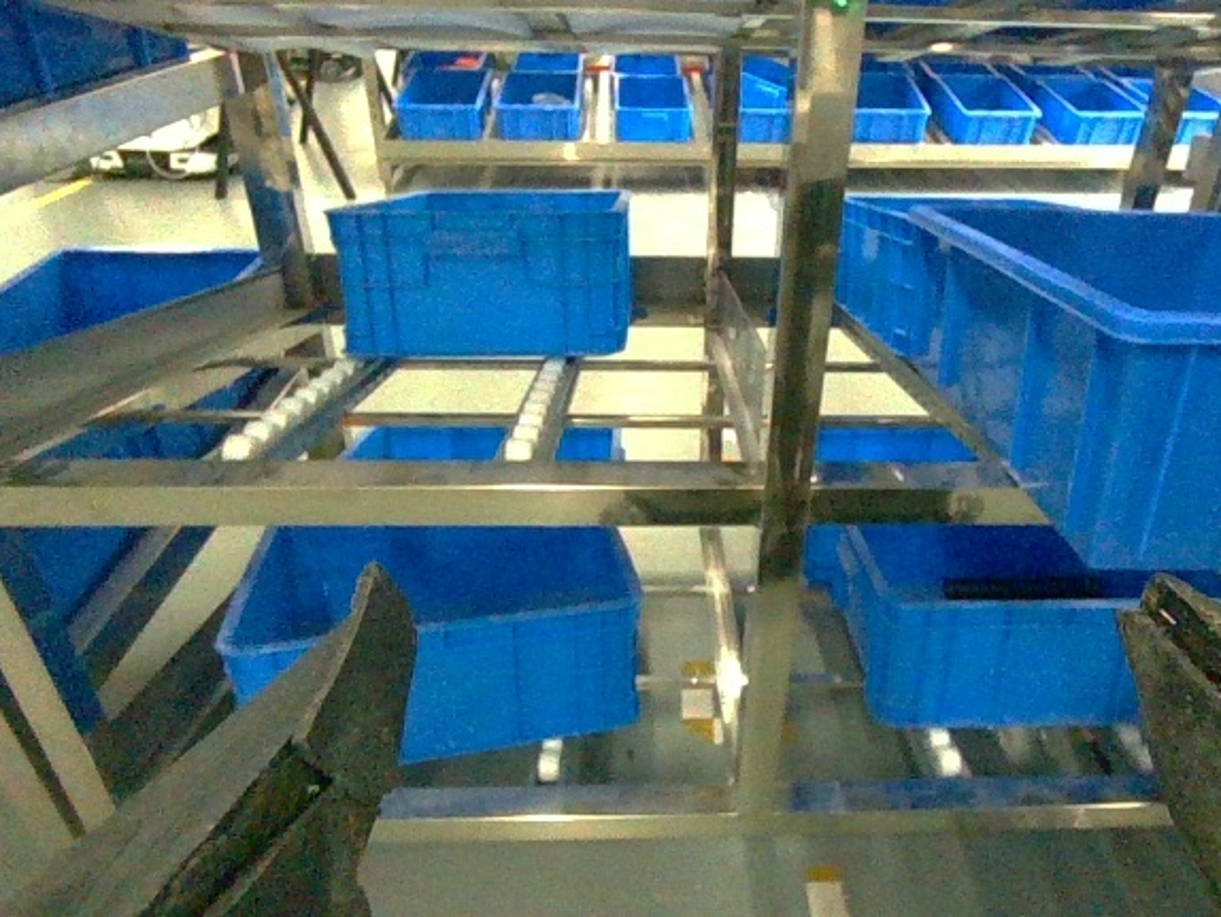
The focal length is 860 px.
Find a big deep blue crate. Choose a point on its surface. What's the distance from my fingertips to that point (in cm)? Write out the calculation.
Where the fingertips would meet: at (780, 616), depth ≈ 10.0 cm
Big deep blue crate: at (452, 273), depth ≈ 92.5 cm
Ahead = object depth − fingertip depth = 92.5 − 10.0 = 82.5 cm
Right of the fingertips ≈ -28.3 cm
Down from the fingertips ≈ -18.4 cm
Distance = √(ahead² + right² + down²) = √(82.5² + (-28.3)² + (-18.4)²) = 89.1 cm
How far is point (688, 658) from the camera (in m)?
1.418
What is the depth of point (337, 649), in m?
0.086
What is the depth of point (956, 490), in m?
0.675
